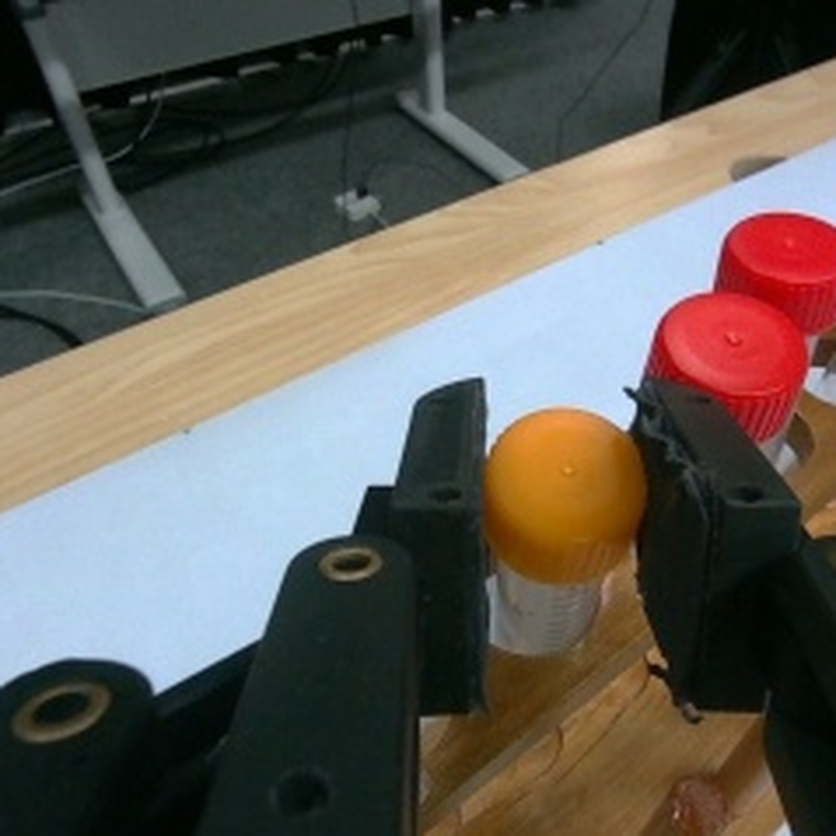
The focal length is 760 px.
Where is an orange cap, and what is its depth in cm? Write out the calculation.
Pixel: (564, 470)
Opposite edges: (564, 411), (564, 582)
Apparent span = 582 - 411 = 171 px
Actual span ~ 2.0 cm
Depth = focal length * actual span / apparent span = 760 * 2.0 / 171 = 8.9 cm
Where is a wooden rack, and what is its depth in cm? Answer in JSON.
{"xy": [564, 764], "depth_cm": 17.7}
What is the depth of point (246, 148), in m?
1.734
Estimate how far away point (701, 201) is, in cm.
38.1
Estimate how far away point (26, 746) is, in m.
0.054
